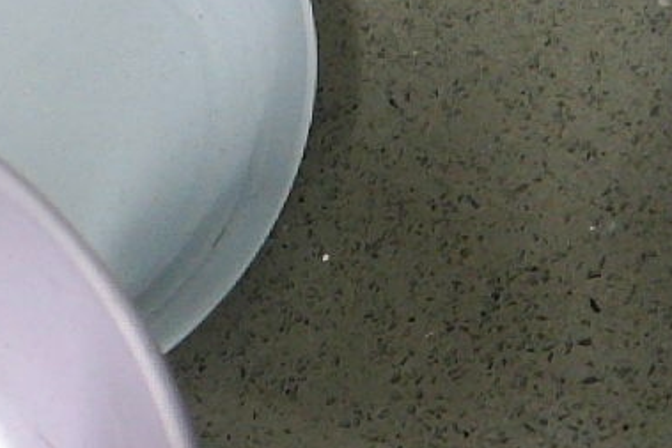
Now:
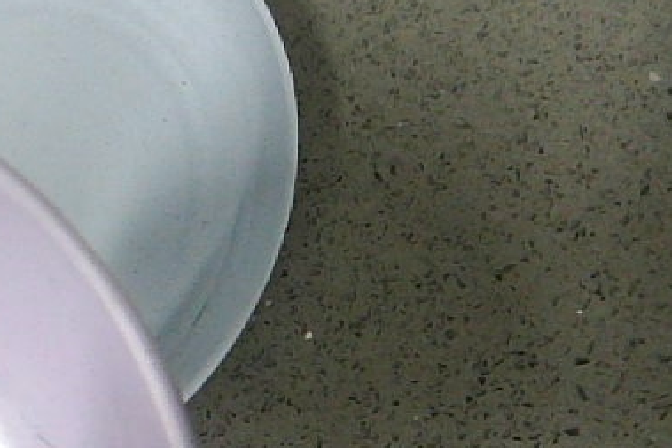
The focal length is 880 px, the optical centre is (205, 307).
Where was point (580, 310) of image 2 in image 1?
[592, 226]
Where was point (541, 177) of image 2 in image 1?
[553, 101]
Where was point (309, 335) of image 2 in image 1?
[326, 257]
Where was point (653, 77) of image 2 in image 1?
[662, 2]
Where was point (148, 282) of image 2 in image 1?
[167, 208]
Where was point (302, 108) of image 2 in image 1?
[317, 40]
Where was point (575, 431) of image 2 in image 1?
[587, 341]
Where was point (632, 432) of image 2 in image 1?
[643, 342]
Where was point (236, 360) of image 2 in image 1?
[254, 283]
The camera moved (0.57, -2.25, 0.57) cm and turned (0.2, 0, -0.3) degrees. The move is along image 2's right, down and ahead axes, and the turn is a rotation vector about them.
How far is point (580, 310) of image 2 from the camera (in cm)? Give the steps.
In image 1: (592, 226)
Lens distortion: small
Without the rotation = (592, 226) rotated by (-0.2, 0, 0.3) degrees = (592, 231)
Disparity in y = 231 - 310 = -79 px
Pixels from centre = 231 - 307 = -76 px
Depth = (focal length × move down - pixels from centre × move ahead) / disparity = (880 × (-2.25) - (-76) × 0.57) / (-79) = (-1980 - (-43.32)) / (-79) = -1936.68 / (-79) = 24.5 cm
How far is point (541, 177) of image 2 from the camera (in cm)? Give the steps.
In image 1: (553, 101)
Lens distortion: small
Without the rotation = (553, 101) rotated by (-0.2, 0, 0.3) degrees = (554, 106)
Disparity in y = 106 - 177 = -71 px
Pixels from centre = 106 - 307 = -201 px
Depth = (focal length × move down - pixels from centre × move ahead) / disparity = (880 × (-2.25) - (-201) × 0.57) / (-71) = (-1980 - (-114.57)) / (-71) = -1865.43 / (-71) = 26.3 cm
